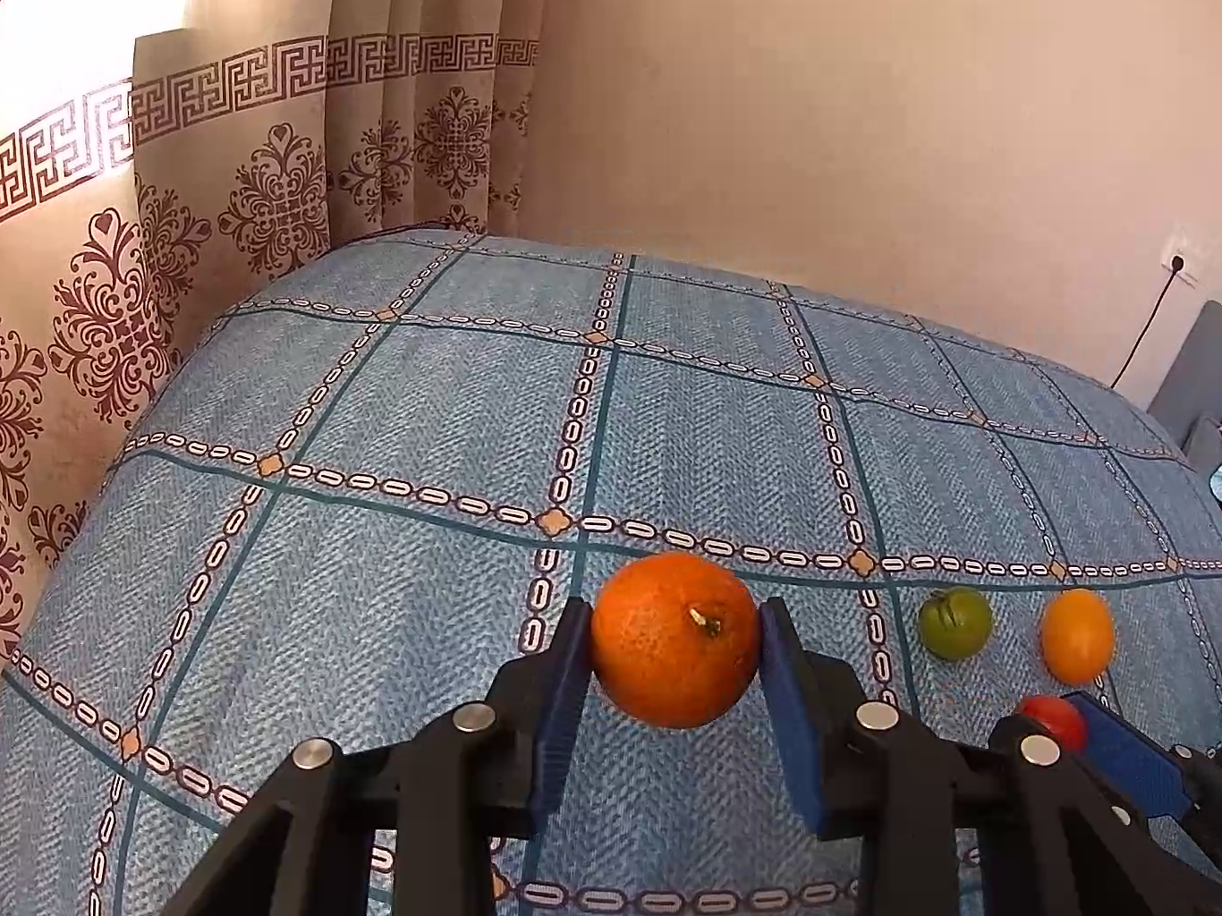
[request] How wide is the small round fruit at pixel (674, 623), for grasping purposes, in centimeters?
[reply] 3.5 cm.
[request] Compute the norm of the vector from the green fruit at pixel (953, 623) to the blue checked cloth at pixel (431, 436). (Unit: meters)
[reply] 0.221 m.
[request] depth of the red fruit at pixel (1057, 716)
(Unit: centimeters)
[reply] 11.9 cm.
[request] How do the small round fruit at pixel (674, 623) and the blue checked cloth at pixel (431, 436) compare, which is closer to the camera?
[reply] The small round fruit.
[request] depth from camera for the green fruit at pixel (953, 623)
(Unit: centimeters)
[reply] 18.1 cm.
